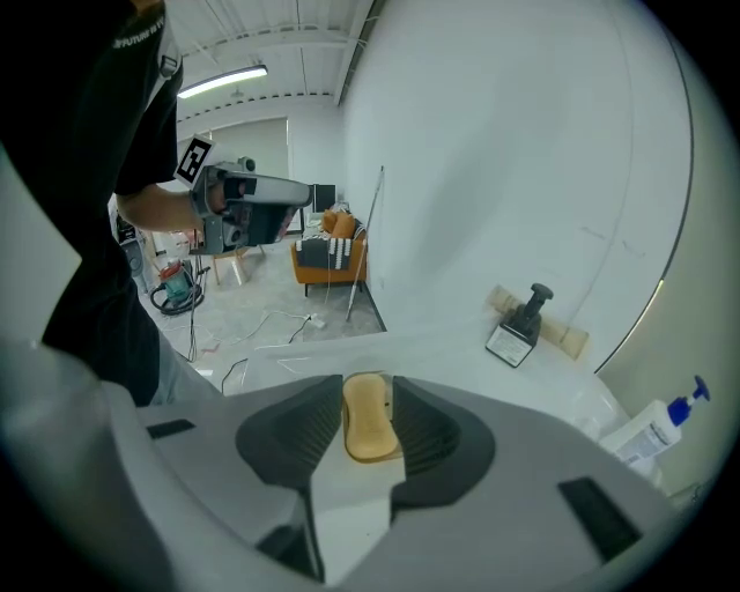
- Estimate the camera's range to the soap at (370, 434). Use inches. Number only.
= 5.9
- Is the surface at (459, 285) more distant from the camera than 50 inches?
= No.
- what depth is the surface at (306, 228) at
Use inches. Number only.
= 99.3
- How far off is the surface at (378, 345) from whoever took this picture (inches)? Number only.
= 10.1
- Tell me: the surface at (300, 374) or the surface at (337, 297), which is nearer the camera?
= surface at (300, 374)
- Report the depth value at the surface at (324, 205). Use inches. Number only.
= 108.5
